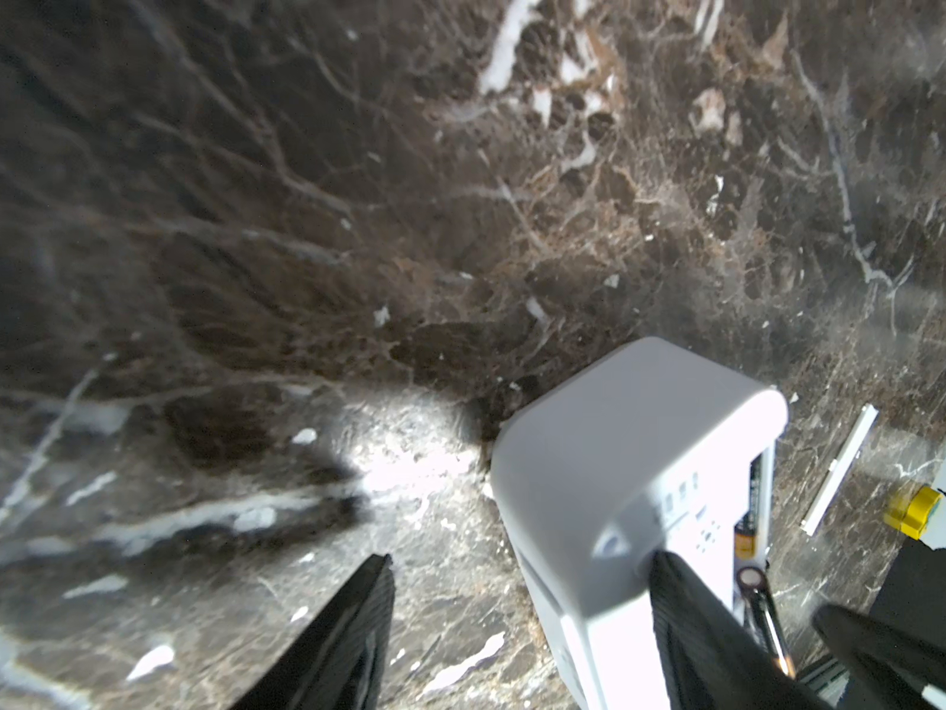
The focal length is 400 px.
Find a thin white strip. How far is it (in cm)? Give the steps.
Pixel: (842, 462)
Edge pixels: (805, 531), (872, 406)
Apparent span = √((872 - 805)² + (531 - 406)²) = 142 px
Actual span ≈ 9.7 cm
Distance from the camera = focal length × actual span / apparent span = 400 × 9.7 / 142 = 27.3 cm
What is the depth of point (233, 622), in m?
0.095
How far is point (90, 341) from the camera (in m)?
0.069
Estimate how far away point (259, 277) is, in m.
0.078
